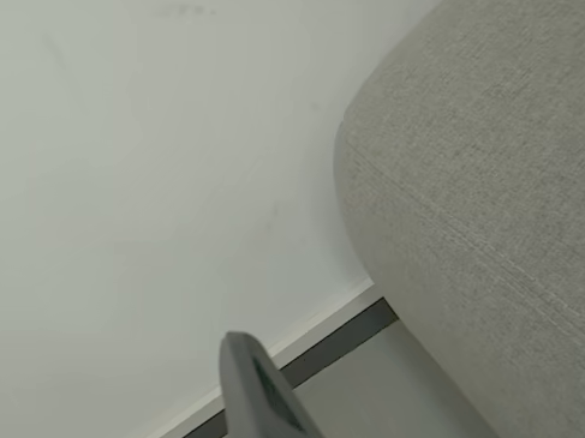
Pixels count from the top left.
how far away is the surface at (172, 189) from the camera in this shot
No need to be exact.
around 59 centimeters
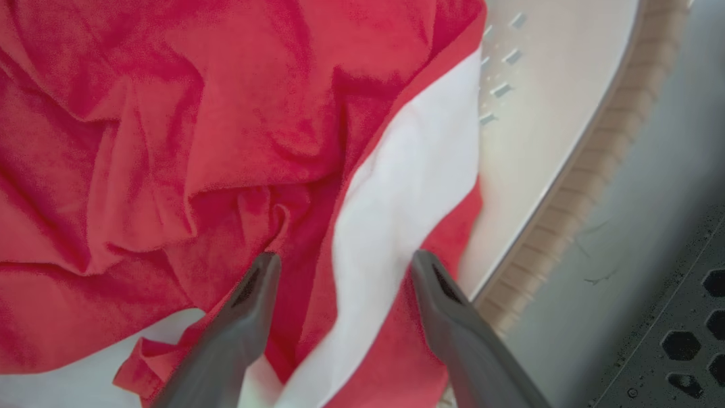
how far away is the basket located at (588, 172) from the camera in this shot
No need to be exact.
around 10 centimeters
